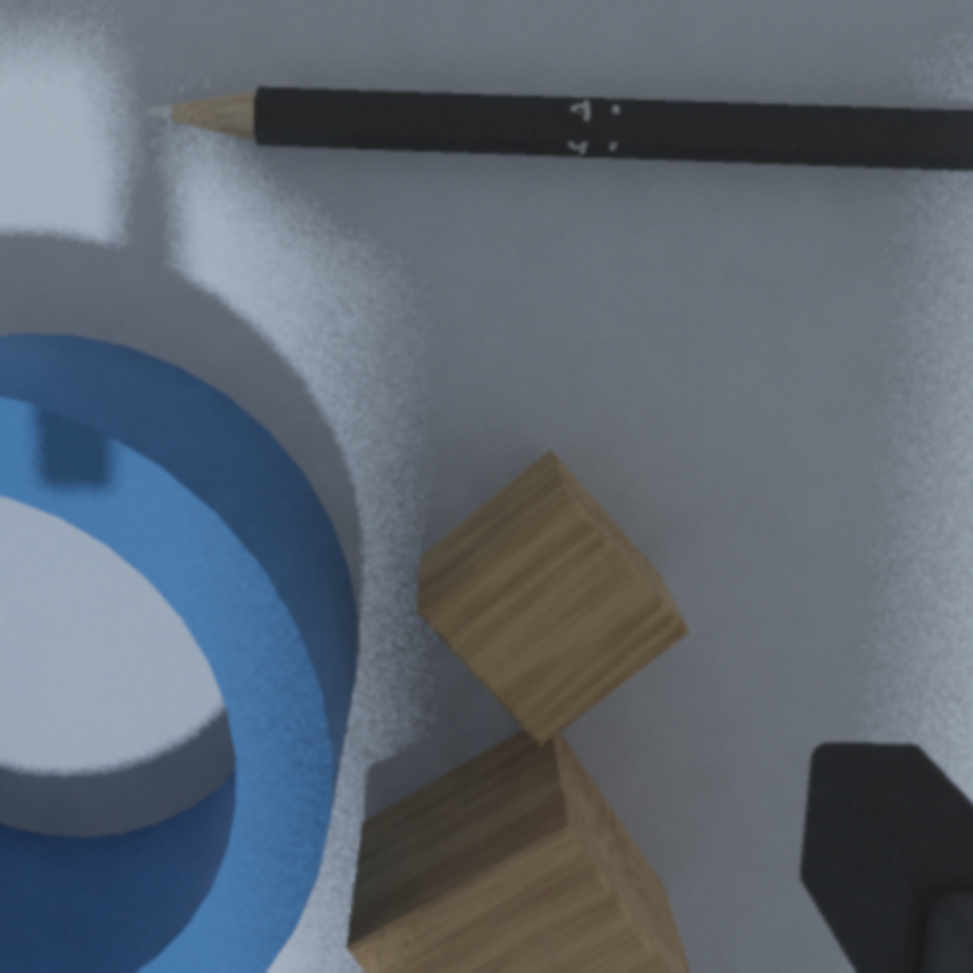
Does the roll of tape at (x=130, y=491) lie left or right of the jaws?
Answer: Left
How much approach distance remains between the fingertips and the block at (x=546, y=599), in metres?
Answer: 0.074 metres
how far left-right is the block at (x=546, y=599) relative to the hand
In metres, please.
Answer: Right by 0.023 metres
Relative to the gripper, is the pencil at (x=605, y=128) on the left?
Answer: No
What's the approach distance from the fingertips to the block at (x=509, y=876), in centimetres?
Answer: 6.5 centimetres
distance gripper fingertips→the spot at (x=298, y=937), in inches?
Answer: 5.2 inches
